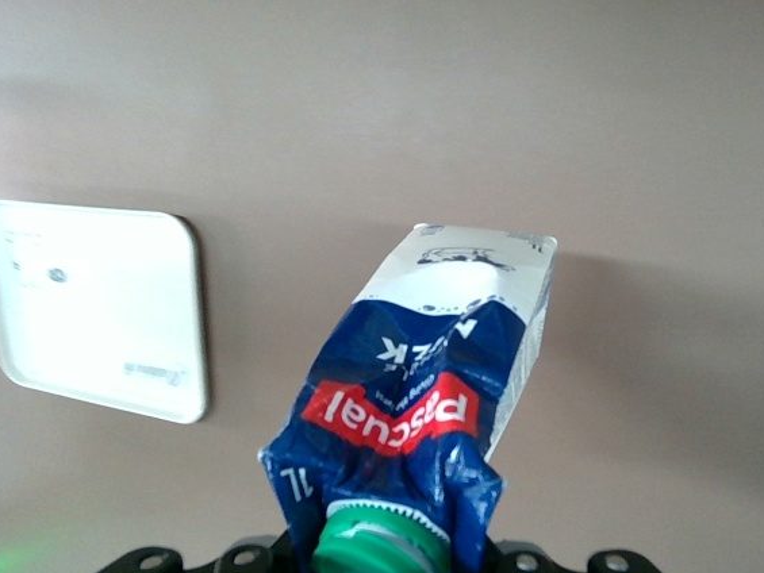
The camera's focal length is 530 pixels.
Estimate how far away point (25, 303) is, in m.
0.61
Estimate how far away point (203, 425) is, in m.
0.56
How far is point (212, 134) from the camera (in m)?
0.47
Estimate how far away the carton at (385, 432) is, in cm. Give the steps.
Physical size ≈ 4.9 cm
Endpoints: (292, 409), (488, 459)
Apparent size = √((488 − 292)² + (459 − 409)²) = 202 px
Depth = focal length × physical size / apparent size = 530 × 4.9 / 202 = 12.9 cm
